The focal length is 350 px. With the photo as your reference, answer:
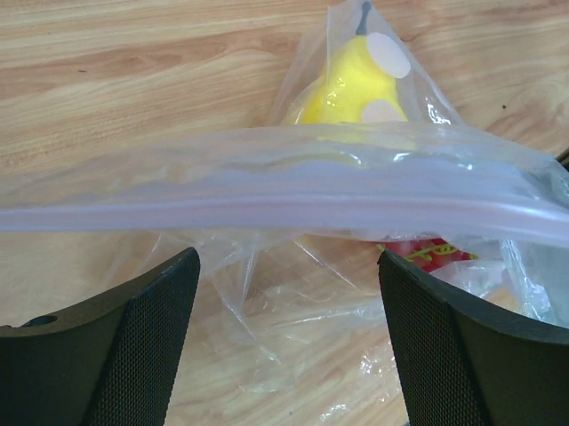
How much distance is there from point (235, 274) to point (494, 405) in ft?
0.469

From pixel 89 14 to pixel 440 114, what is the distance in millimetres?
233

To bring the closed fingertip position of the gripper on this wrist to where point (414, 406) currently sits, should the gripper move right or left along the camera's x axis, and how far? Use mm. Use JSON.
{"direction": "right", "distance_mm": 40}

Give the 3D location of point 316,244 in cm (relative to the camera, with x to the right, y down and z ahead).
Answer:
(1.6, 1.8, 21.3)

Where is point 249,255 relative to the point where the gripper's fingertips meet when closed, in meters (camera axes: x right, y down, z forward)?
(-0.022, 0.002, 0.046)

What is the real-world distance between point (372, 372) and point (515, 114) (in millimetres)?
251

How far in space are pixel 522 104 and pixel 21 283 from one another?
38.4cm

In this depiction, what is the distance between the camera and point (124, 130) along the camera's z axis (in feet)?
0.576

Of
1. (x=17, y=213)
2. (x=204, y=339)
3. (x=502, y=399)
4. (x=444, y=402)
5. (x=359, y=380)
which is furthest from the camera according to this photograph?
(x=359, y=380)

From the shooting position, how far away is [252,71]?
0.207 meters

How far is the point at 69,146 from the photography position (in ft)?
0.542

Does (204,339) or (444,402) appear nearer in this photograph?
(444,402)

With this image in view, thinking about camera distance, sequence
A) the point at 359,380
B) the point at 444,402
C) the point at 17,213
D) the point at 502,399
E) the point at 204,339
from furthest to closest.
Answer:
1. the point at 359,380
2. the point at 204,339
3. the point at 17,213
4. the point at 444,402
5. the point at 502,399

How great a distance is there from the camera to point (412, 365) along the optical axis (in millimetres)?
110

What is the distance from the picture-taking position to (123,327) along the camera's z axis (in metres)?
0.085

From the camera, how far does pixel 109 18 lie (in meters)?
0.178

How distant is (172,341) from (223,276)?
0.230 ft

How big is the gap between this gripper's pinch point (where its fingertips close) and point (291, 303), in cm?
6.2

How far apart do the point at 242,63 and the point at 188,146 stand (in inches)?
2.43

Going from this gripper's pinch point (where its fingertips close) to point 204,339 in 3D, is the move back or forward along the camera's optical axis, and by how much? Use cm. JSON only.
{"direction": "forward", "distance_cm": 3.3}

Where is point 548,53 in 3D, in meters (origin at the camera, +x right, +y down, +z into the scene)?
(0.247, -0.156, 0.329)

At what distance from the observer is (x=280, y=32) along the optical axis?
21.6 cm

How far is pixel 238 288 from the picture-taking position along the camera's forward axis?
19.1 centimetres

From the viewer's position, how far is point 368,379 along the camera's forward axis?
0.717 ft

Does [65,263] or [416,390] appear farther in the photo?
[65,263]

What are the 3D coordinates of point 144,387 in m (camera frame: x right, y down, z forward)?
(-0.041, 0.049, 0.097)

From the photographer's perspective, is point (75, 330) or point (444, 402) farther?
point (444, 402)
